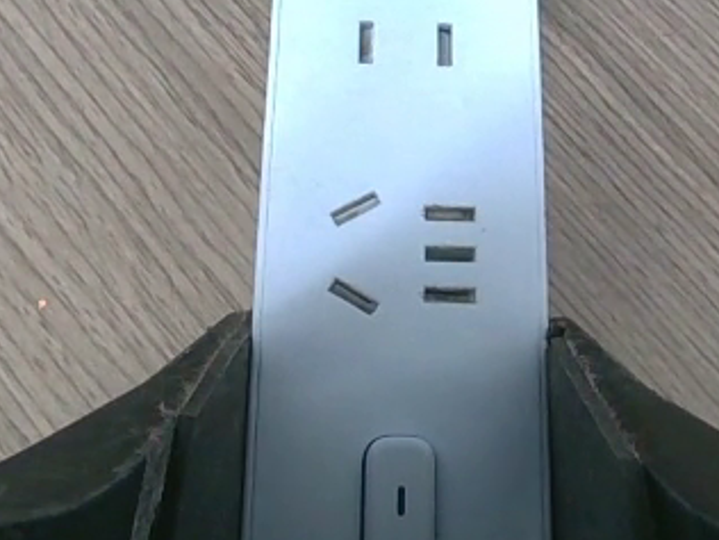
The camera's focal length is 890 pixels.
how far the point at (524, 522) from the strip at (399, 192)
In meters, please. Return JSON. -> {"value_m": 0.050}
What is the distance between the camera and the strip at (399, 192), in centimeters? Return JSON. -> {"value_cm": 13.3}
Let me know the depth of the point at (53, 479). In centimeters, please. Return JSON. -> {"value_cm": 8.2}
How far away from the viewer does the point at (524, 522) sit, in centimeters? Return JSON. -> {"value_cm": 12.3}
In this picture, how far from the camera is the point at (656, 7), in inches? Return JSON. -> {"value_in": 6.8}
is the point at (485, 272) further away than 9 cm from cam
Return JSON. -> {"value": true}
